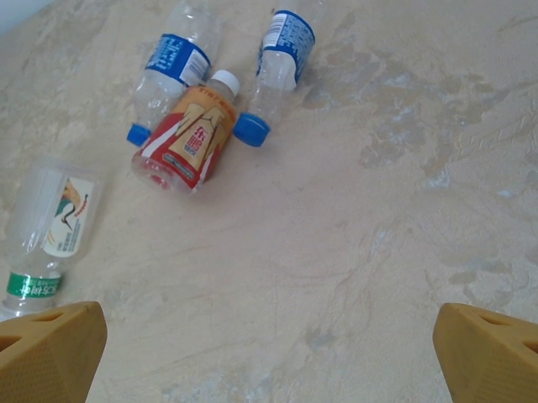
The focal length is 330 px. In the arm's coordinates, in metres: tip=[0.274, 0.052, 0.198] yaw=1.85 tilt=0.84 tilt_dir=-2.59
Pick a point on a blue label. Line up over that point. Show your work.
Blue label: pixel (178, 58)
Going straight down, the gripper lands at: (337, 315)
Gap right in the image ~ -0.130 m
Gap up in the image ~ 0.236 m
Image right, in the arm's axes = (cos(yaw), sin(yaw)) = (cos(1.85), sin(1.85)) = (-0.276, 0.961)
Image up, in the arm's axes = (-sin(yaw), cos(yaw)) = (-0.961, -0.276)
Move = gap right * image right + gap up * image up = -0.130 * (-0.276, 0.961) + 0.236 * (-0.961, -0.276) = (-0.191, -0.190) m
Target = tip + move = (0.274, 0.052) + (-0.191, -0.190) = (0.083, -0.138) m
Distance to move = sqrt((-0.191)**2 + (-0.190)**2) = 0.269 m
Already lined up (within 0.02 m)? 0.269 >= 0.02, so no
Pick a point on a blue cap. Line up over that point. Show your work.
Blue cap: pixel (250, 129)
Going straight down, the gripper lands at: (337, 315)
Gap right in the image ~ -0.061 m
Gap up in the image ~ 0.155 m
Image right, in the arm's axes = (cos(yaw), sin(yaw)) = (cos(1.85), sin(1.85)) = (-0.276, 0.961)
Image up, in the arm's axes = (-sin(yaw), cos(yaw)) = (-0.961, -0.276)
Move = gap right * image right + gap up * image up = -0.061 * (-0.276, 0.961) + 0.155 * (-0.961, -0.276) = (-0.132, -0.101) m
Target = tip + move = (0.274, 0.052) + (-0.132, -0.101) = (0.142, -0.049) m
Distance to move = sqrt((-0.132)**2 + (-0.101)**2) = 0.166 m
Already lined up (within 0.02 m)? 0.166 >= 0.02, so no
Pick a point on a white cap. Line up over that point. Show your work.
White cap: pixel (223, 75)
Going straight down, the gripper lands at: (337, 315)
Gap right in the image ~ -0.093 m
Gap up in the image ~ 0.224 m
Image right, in the arm's axes = (cos(yaw), sin(yaw)) = (cos(1.85), sin(1.85)) = (-0.276, 0.961)
Image up, in the arm's axes = (-sin(yaw), cos(yaw)) = (-0.961, -0.276)
Move = gap right * image right + gap up * image up = -0.093 * (-0.276, 0.961) + 0.224 * (-0.961, -0.276) = (-0.190, -0.151) m
Target = tip + move = (0.274, 0.052) + (-0.190, -0.151) = (0.084, -0.099) m
Distance to move = sqrt((-0.190)**2 + (-0.151)**2) = 0.243 m
Already lined up (within 0.02 m)? 0.243 >= 0.02, so no
